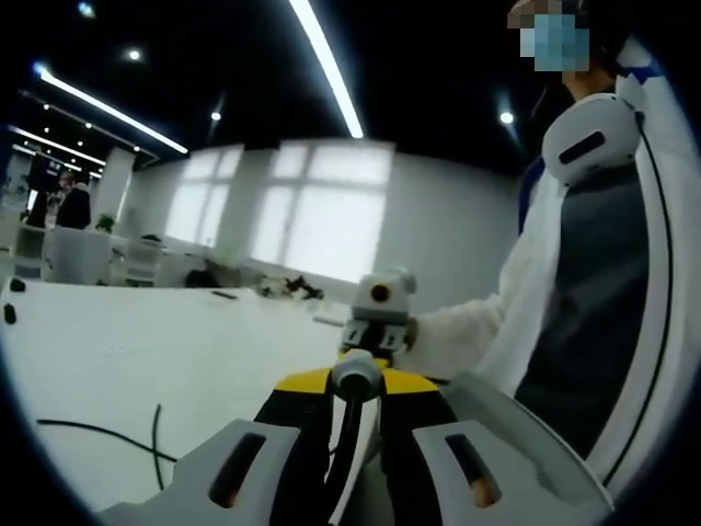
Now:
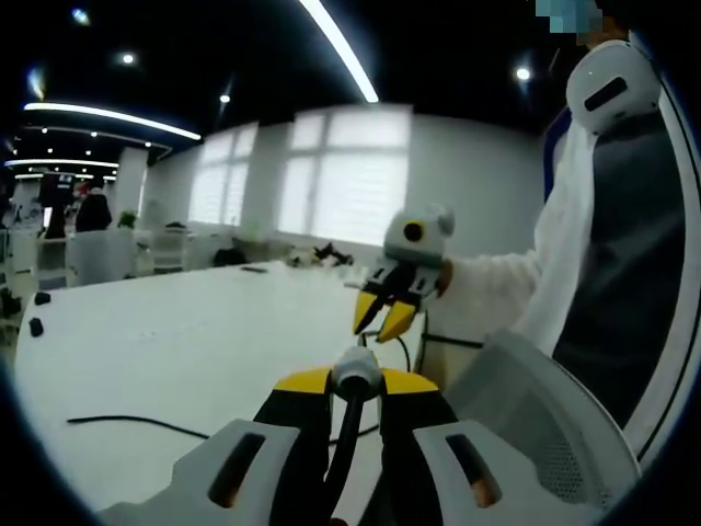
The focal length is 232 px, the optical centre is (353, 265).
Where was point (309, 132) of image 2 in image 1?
[292, 161]
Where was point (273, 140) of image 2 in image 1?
[256, 165]
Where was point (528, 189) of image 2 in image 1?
[502, 230]
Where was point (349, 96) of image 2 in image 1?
[335, 130]
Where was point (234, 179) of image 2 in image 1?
[214, 199]
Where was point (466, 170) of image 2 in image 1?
[441, 211]
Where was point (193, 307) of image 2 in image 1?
[163, 326]
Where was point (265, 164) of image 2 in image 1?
[246, 189]
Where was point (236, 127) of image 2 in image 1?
[221, 147]
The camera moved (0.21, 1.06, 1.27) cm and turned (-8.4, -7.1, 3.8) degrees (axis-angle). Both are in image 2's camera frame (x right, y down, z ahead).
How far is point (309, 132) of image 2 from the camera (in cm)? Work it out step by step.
In image 1: (292, 161)
Lens distortion: too large to triangulate
Depth by eye ≈ 262.2 cm
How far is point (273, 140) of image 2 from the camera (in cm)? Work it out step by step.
In image 1: (256, 165)
Lens distortion: too large to triangulate
Depth by eye ≈ 278.7 cm
